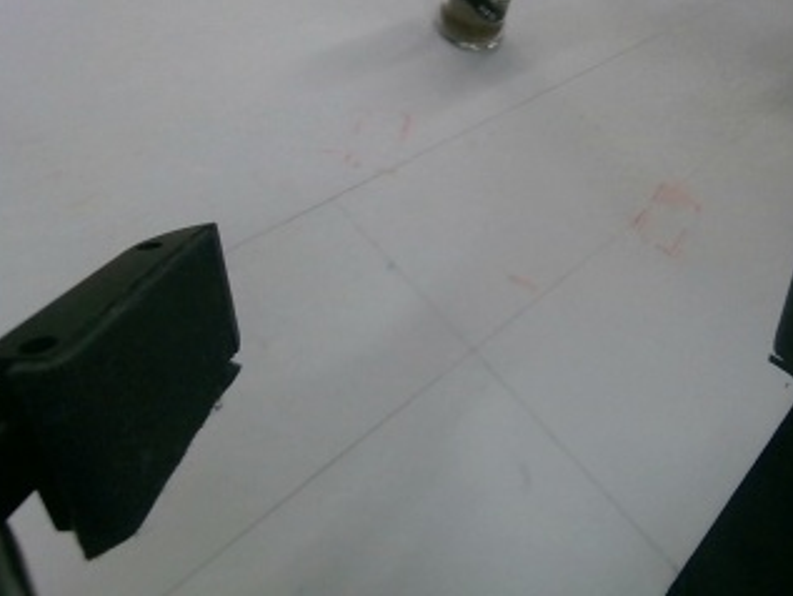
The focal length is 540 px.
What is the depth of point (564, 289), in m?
0.24
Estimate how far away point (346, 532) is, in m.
0.17
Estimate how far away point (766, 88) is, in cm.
36.8
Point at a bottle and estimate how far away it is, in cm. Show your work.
Location: (471, 23)
Edges: (439, 22), (504, 22)
Span in the image = 504 − 439 = 65 px
Real span ≈ 3.7 cm
Distance = focal length × real span ÷ span in the image = 540 × 3.7 ÷ 65 = 30.7 cm
